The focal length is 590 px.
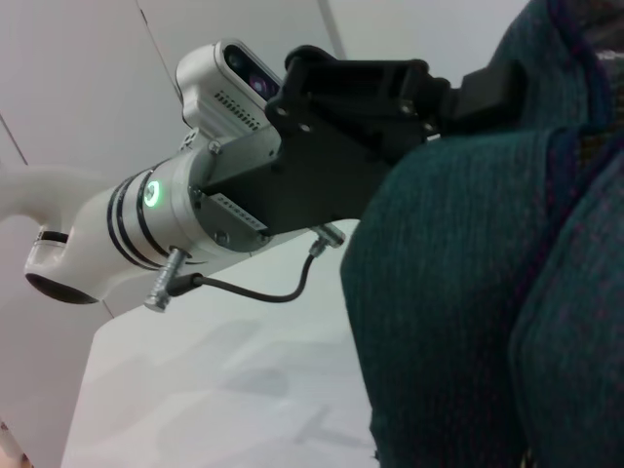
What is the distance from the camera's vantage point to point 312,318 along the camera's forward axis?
0.522 metres

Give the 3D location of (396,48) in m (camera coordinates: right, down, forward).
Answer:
(0.134, -0.325, 1.026)

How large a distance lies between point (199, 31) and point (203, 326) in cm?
93.5

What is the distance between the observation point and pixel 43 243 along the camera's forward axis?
359 mm

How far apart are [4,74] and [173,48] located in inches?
14.11

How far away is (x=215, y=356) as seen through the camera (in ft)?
1.684

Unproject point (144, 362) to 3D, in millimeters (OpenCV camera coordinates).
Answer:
(-160, 116, 546)

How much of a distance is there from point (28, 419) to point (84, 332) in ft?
0.904

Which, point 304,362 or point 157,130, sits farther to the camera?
point 157,130

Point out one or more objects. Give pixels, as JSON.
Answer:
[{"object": "fabric", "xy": [468, 293]}]

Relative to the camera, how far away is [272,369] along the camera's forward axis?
462 millimetres

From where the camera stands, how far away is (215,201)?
0.267 m

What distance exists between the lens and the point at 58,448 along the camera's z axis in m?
1.559

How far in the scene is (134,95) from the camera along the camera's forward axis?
1341 millimetres

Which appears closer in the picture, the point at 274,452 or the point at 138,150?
the point at 274,452

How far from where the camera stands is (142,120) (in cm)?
136.3

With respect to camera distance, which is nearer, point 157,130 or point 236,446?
point 236,446

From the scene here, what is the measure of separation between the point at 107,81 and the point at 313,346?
1.056 m
